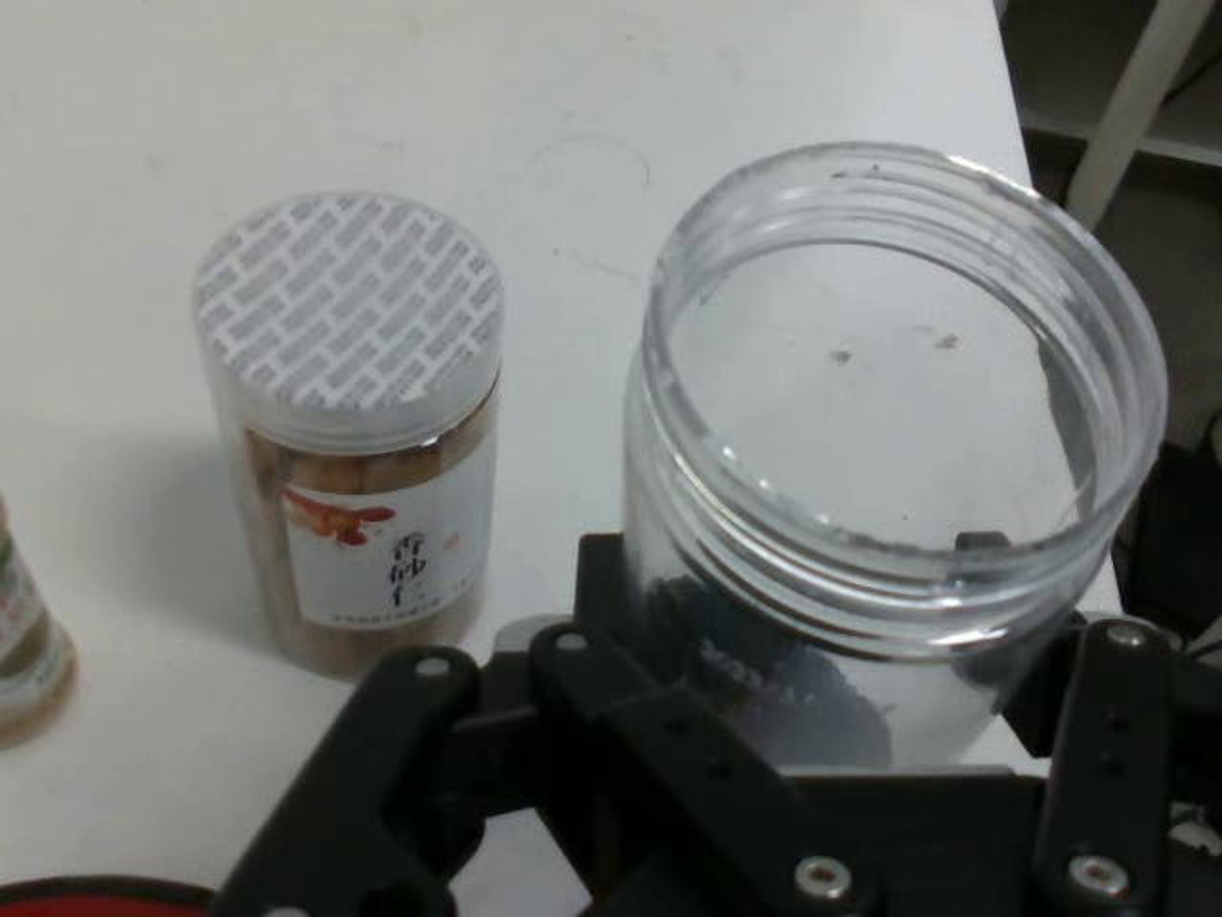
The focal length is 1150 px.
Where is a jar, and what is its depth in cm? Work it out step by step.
Position in the image: (350, 310)
Opposite edges: (231, 459), (493, 397)
Span in the image = √((493 − 231)² + (459 − 397)²) = 269 px
True span ≈ 6.0 cm
Distance from the camera = focal length × true span ÷ span in the image = 1150 × 6.0 ÷ 269 = 25.7 cm
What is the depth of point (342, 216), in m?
0.258
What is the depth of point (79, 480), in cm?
34.6
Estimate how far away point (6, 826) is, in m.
0.283
